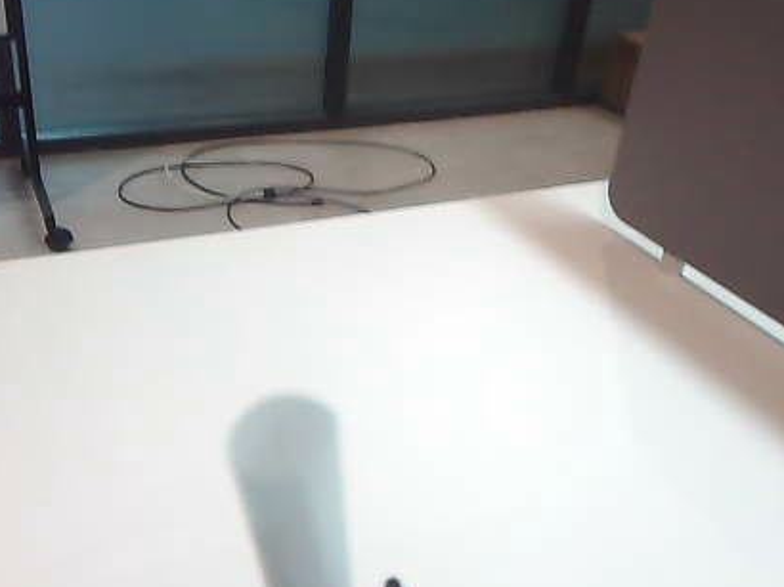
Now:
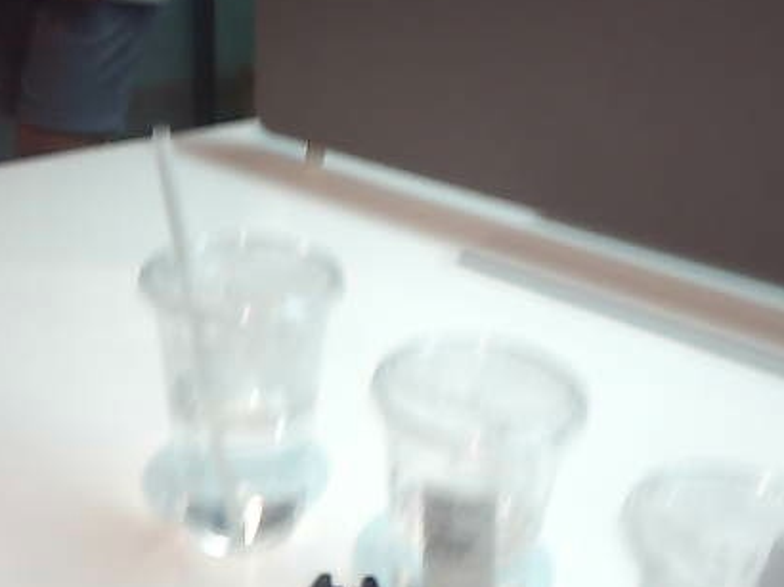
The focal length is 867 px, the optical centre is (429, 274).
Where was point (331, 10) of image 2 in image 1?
[740, 93]
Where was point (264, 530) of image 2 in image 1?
out of view
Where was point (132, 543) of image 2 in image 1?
out of view
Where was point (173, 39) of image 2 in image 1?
[546, 5]
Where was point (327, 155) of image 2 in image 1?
[689, 269]
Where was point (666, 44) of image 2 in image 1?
out of view
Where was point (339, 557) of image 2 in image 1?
out of view
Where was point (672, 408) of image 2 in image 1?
out of view
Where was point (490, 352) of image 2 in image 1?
out of view
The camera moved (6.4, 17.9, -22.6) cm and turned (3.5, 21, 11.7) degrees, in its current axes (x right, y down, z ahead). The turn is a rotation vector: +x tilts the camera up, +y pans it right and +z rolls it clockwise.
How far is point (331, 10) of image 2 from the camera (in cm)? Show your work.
Same point in image 1: (740, 93)
Lens distortion: small
Corrected for the turn = (740, 93) rotated by (-3.5, -21, -11.7) degrees = (376, 132)
Shift in y = 132 − 10 = 122 px
Pixels from centre = 132 − 274 = -142 px
Depth = (focal length × move down − pixels from centre × move ahead) ÷ shift = (867 × 17.9 − (-142) × (-22.6)) ÷ 122 = (15519.3 − 3209.2) ÷ 122 = 12310.1 ÷ 122 = 100.9 cm
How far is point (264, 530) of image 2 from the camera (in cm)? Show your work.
Same point in image 1: out of view, so can't triangulate
Depth by eye ≈ 44.9 cm
